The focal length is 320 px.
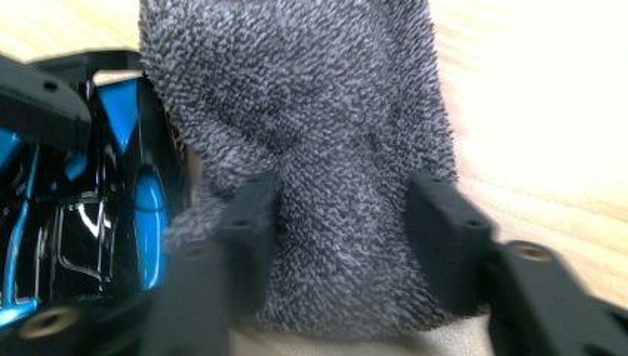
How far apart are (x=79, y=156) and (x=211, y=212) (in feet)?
0.15

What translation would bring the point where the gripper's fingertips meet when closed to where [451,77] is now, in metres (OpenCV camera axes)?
(0.057, -0.054, 0.041)

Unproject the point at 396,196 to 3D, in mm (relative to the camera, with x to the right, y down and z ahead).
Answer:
(23, 5, 91)

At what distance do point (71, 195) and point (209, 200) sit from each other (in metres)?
0.04

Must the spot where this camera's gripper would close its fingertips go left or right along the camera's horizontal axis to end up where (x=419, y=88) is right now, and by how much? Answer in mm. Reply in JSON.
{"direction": "right", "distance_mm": 23}

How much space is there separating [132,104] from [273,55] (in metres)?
0.05

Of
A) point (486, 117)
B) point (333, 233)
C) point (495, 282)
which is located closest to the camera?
point (495, 282)

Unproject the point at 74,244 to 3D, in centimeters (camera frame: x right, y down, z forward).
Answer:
(-6.3, 1.8, 8.5)

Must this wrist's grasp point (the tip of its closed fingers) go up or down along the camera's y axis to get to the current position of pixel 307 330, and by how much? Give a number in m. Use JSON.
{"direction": "down", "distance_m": 0.035}

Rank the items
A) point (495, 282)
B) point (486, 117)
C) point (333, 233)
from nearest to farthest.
point (495, 282), point (333, 233), point (486, 117)

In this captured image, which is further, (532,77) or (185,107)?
(532,77)

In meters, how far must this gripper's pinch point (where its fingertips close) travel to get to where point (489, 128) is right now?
0.08

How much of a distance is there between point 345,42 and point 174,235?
7.1 cm

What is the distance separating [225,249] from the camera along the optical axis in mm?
62

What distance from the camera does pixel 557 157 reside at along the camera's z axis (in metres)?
0.13

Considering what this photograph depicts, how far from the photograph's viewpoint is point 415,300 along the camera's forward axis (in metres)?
0.08

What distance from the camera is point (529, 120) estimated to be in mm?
141

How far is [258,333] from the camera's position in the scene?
9.4 cm

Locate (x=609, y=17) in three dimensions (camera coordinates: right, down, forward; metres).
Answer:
(0.161, -0.087, 0.174)

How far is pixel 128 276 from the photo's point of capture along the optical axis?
0.08m

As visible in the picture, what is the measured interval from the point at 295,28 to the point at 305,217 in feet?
0.17

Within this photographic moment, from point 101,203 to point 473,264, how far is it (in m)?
0.10

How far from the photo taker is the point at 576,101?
0.15 metres

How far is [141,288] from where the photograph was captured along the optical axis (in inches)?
3.04

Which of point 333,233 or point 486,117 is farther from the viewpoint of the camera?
point 486,117

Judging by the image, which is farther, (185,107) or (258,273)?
(185,107)

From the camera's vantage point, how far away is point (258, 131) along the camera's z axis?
3.64 inches
